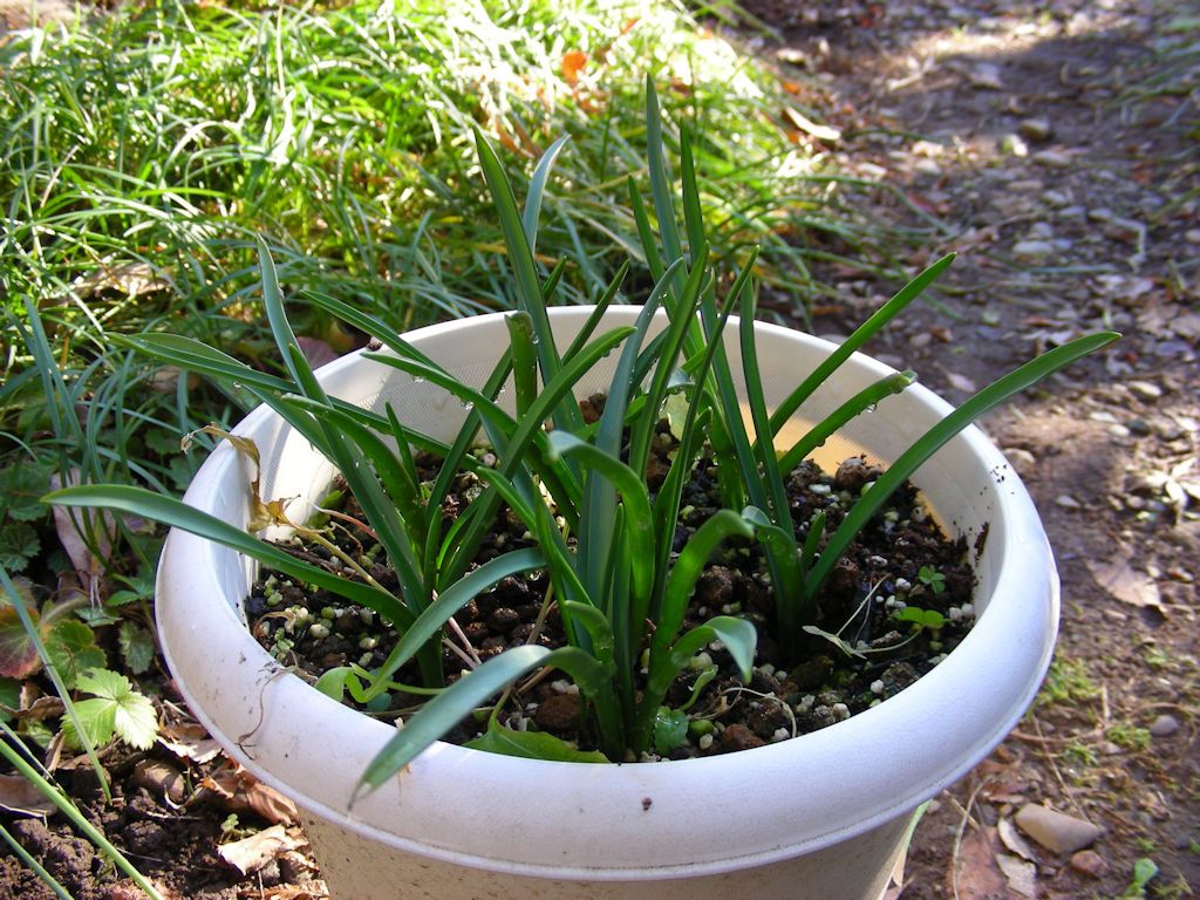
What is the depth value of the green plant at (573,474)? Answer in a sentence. From the lens, the green plant at (573,474) is about 578 millimeters away.
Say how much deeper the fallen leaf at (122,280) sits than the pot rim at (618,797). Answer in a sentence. Along the optical axis, the fallen leaf at (122,280) is offset behind the pot rim at (618,797) by 369 millimeters.
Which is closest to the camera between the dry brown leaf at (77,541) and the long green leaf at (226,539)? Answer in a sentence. The dry brown leaf at (77,541) and the long green leaf at (226,539) differ in depth, and the closer of them is the long green leaf.
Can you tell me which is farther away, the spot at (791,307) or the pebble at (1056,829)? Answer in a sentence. Between the spot at (791,307) and the pebble at (1056,829), the greater distance from the camera belongs to the spot at (791,307).
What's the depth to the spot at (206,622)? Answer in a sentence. The image puts the spot at (206,622) at a depth of 519 millimeters.
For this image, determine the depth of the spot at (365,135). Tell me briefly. The scene depth at the spot at (365,135) is 966 millimeters.
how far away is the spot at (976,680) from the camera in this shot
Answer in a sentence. The camera sees the spot at (976,680) at a depth of 504 millimeters.
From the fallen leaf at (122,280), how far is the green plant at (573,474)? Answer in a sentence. From the fallen leaf at (122,280) to the green plant at (573,474) it is 365 millimeters.
